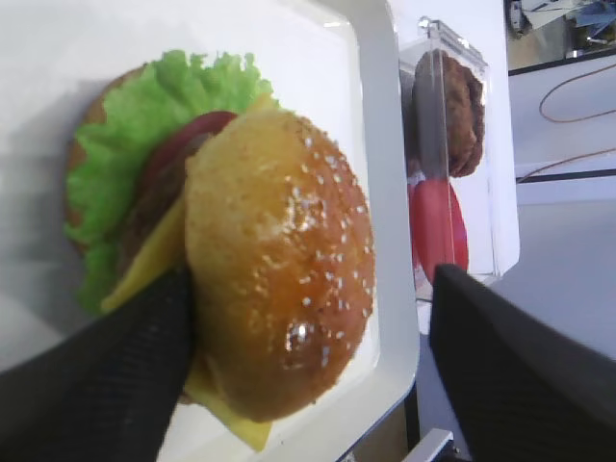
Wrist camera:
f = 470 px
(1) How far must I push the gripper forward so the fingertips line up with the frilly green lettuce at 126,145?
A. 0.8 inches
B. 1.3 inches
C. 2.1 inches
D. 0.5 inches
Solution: B
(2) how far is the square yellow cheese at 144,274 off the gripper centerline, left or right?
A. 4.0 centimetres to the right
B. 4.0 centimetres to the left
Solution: B
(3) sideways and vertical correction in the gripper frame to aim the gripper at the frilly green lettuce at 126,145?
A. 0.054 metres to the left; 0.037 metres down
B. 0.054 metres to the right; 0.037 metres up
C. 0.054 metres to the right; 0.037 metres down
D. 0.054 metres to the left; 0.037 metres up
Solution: D
